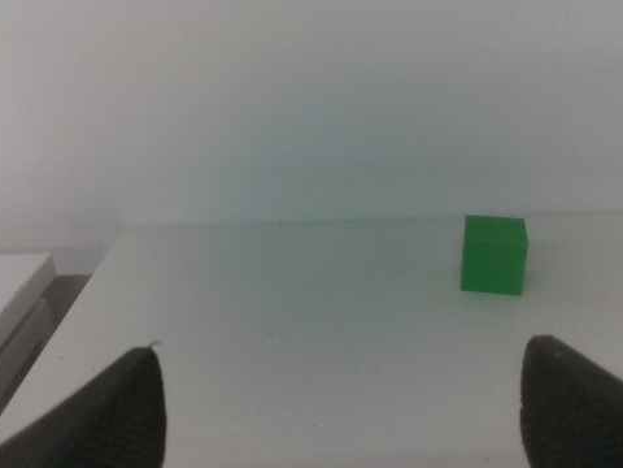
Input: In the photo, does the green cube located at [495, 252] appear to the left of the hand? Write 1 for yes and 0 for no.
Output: 0
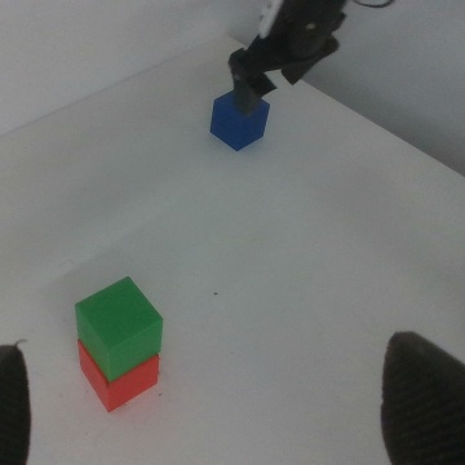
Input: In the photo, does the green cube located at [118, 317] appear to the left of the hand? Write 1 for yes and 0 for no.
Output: 1
